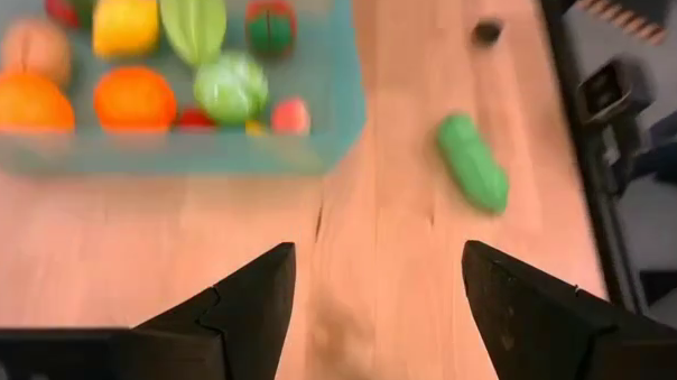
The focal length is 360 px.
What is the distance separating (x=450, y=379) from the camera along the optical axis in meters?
0.227

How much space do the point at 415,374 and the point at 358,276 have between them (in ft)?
0.232

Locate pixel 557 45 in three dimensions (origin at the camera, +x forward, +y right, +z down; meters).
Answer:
(0.386, 0.233, -0.154)

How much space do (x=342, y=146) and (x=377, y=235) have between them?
7.1 cm

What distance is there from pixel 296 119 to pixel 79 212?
6.28 inches

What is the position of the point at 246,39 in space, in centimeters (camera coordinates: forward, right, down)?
(32.1, -8.1, -13.2)

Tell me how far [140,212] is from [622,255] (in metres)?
0.367

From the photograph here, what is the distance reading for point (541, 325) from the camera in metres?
0.062

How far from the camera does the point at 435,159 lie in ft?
0.989

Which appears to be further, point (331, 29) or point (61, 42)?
point (331, 29)

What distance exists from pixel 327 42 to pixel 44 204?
255 millimetres

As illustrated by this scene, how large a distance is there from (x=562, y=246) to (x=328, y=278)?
189 millimetres

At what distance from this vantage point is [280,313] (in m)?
0.088

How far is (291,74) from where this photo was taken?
0.314 metres

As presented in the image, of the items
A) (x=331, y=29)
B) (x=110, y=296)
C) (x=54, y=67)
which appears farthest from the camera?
(x=331, y=29)

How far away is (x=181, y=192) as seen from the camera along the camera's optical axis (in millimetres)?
258

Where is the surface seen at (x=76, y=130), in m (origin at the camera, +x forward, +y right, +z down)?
(0.261, -0.189, -0.043)

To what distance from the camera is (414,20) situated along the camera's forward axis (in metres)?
0.366

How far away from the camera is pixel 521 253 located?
275 mm

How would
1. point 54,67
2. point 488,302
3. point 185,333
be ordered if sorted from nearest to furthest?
point 185,333, point 488,302, point 54,67

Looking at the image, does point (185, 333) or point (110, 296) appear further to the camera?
point (110, 296)

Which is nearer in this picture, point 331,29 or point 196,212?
point 196,212

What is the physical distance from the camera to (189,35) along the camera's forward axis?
0.906ft
